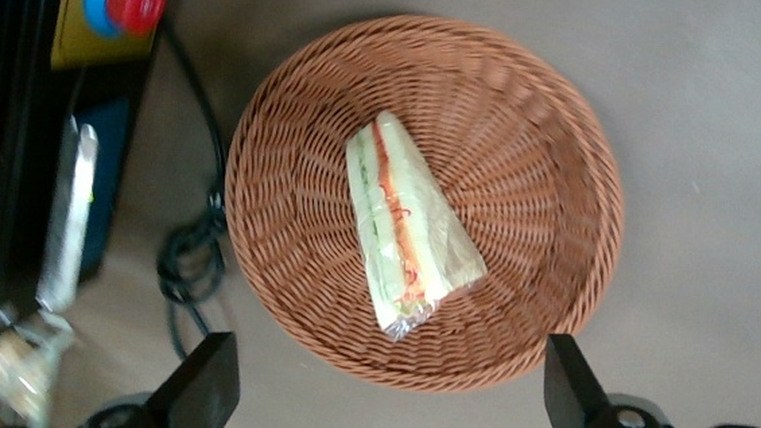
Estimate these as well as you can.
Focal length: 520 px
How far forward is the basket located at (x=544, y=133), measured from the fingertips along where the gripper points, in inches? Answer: I'd say 9.3 in.
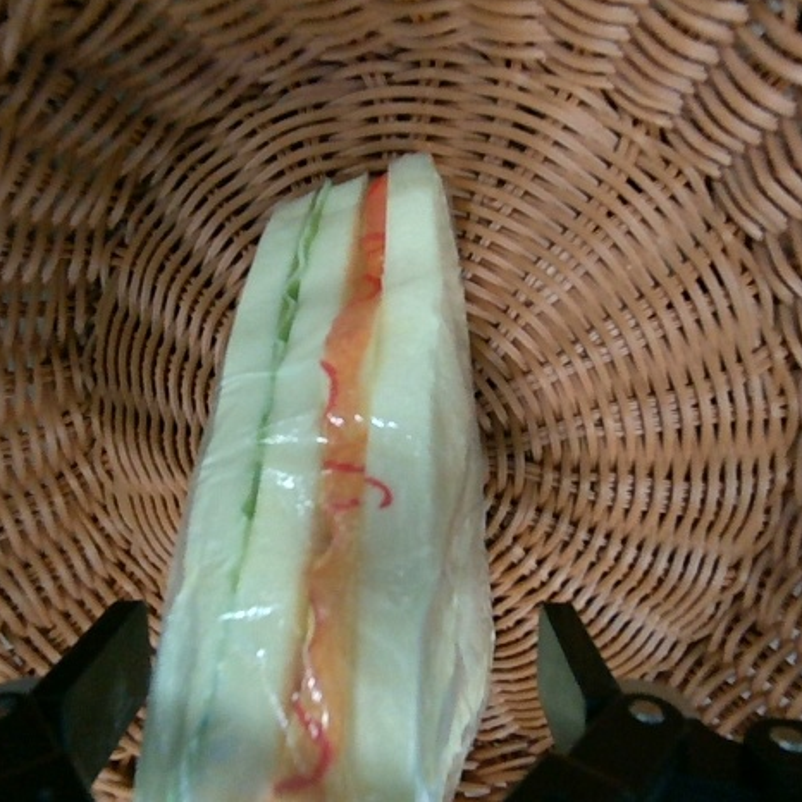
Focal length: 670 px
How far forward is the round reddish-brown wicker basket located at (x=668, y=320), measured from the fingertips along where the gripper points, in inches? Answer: I'd say 1.0 in.
